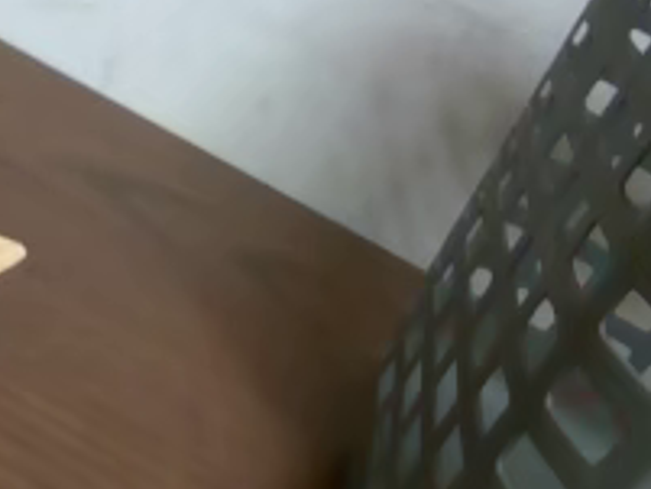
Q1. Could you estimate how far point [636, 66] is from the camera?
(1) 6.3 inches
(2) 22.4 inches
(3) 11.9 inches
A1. 3

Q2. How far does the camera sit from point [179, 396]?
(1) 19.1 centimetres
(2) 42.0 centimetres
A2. 2

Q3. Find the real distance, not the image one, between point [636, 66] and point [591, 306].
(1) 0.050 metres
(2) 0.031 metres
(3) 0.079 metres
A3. 3

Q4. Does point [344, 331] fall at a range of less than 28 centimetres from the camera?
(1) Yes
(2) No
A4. 2

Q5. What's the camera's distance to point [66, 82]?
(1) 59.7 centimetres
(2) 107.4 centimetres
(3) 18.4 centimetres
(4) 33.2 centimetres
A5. 1

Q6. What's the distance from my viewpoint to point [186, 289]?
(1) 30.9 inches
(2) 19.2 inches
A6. 2

